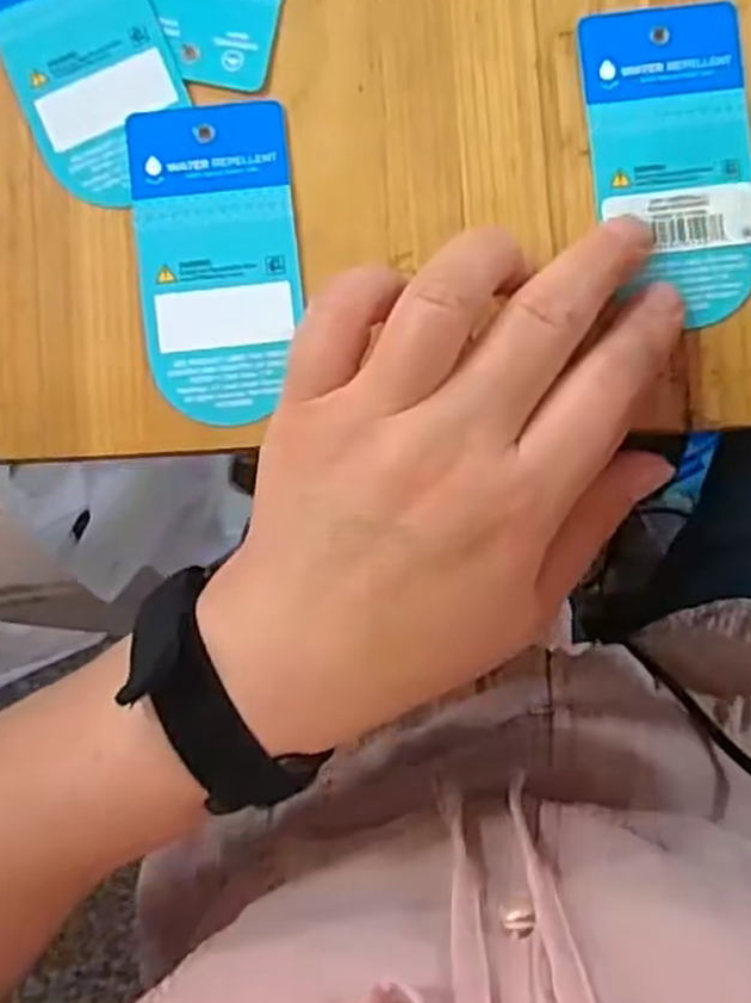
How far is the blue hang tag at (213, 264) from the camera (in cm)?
27.0
